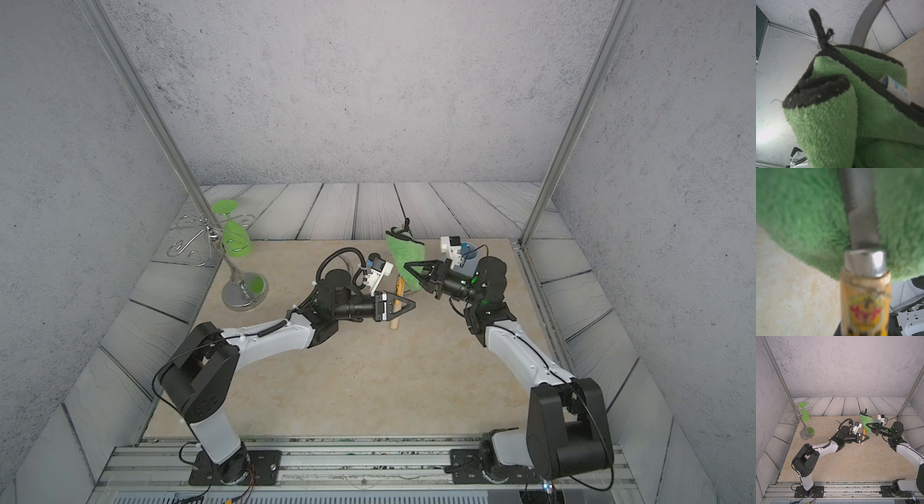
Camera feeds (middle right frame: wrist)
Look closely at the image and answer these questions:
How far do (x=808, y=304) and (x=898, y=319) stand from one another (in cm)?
30.9

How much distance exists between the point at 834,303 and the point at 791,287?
0.161 metres

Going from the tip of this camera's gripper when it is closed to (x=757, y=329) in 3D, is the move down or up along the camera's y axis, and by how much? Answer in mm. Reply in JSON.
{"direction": "down", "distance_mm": 89}

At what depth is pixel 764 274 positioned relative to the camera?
0.281 meters

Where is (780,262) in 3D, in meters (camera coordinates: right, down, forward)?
(-0.171, 0.032, 0.323)

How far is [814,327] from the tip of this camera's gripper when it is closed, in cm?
25.3

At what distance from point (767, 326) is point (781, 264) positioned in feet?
0.474

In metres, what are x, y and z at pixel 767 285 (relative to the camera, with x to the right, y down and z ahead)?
(-0.172, 0.079, 0.270)

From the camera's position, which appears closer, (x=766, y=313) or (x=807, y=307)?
(x=766, y=313)

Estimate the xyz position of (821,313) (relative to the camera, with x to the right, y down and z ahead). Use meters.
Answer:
(-0.057, 0.184, 0.310)

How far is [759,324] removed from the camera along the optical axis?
0.730 ft

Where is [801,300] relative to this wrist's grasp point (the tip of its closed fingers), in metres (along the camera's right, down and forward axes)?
(-0.129, 0.079, 0.207)

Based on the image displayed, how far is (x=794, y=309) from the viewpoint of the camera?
0.899ft

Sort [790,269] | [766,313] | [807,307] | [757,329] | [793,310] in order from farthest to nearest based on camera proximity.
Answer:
[790,269] > [807,307] > [793,310] > [766,313] > [757,329]

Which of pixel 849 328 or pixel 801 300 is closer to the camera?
pixel 849 328

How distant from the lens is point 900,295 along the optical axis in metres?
0.581

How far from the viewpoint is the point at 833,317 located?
1.080 ft

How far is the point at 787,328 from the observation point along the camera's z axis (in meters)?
0.243

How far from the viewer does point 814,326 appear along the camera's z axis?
279 mm

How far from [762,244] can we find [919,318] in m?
0.527

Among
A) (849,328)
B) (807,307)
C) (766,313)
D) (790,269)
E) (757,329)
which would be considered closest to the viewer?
(849,328)

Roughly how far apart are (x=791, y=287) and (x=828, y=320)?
0.152m

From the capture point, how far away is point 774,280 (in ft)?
0.937

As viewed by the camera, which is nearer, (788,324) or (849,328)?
(849,328)

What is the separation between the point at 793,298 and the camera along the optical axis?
0.287m

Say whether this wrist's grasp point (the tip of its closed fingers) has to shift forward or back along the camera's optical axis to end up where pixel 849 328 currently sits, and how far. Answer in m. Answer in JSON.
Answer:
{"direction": "back", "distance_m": 0.035}
